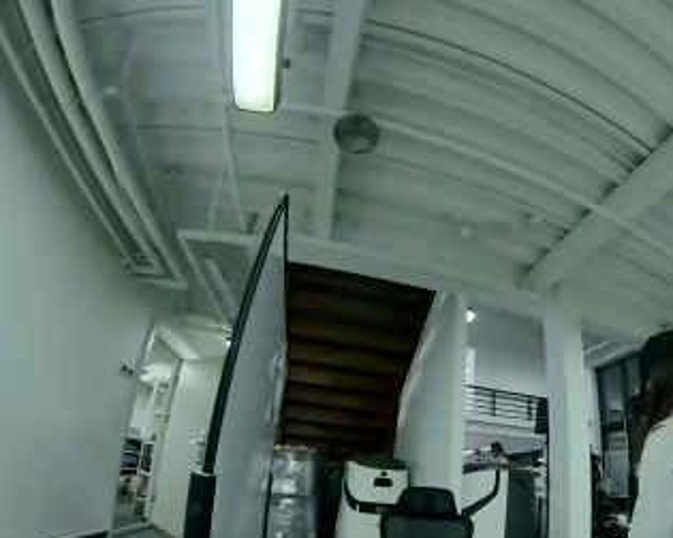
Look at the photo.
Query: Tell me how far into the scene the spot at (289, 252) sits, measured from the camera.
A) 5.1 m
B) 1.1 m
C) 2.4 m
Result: C
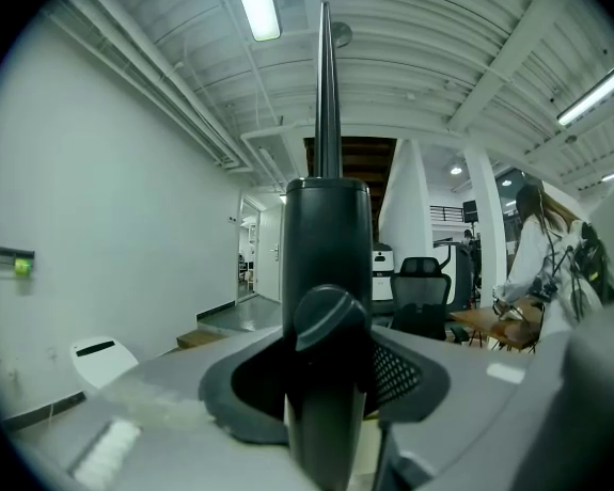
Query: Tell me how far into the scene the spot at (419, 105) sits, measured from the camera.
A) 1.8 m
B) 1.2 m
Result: B
